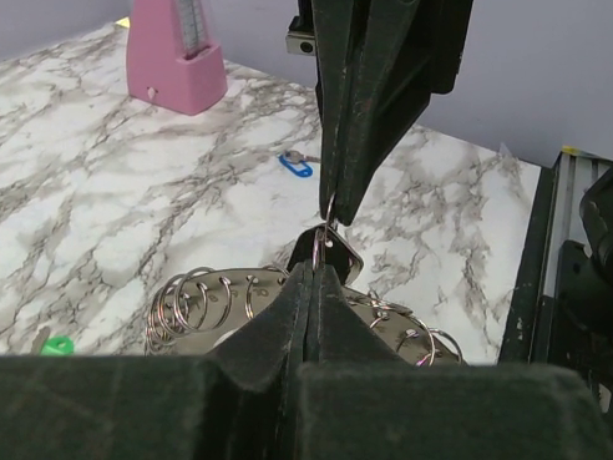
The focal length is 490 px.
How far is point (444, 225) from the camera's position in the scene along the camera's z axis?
1.693ft

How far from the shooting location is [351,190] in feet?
0.553

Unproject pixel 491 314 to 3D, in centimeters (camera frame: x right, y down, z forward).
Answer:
(16.6, 7.6, 43.0)

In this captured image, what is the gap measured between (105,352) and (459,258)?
32.5 centimetres

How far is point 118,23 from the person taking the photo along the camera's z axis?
822mm

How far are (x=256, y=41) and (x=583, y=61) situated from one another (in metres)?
0.474

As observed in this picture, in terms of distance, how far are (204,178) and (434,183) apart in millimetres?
263

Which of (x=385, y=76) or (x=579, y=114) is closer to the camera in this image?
(x=385, y=76)

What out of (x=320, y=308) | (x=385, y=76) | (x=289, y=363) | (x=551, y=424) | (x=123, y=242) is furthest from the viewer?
(x=123, y=242)

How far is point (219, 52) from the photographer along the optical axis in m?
0.640

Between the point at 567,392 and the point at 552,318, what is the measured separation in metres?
0.453

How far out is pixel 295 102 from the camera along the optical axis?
0.680 metres

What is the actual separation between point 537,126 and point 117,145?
54.2 cm

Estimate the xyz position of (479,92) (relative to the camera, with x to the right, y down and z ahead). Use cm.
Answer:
(24.4, -19.4, 67.0)

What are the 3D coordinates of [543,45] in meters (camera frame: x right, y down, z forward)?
(0.299, -0.233, 0.588)

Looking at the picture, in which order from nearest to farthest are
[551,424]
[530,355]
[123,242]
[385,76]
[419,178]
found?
[551,424], [385,76], [530,355], [123,242], [419,178]

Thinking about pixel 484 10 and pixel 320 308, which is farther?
pixel 484 10

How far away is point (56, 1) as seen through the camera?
28.73 inches

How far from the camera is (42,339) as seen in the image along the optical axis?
371 mm

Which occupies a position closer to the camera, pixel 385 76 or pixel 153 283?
pixel 385 76

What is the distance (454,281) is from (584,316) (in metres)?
0.115

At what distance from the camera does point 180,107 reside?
2.040ft

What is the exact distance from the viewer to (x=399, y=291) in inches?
17.33
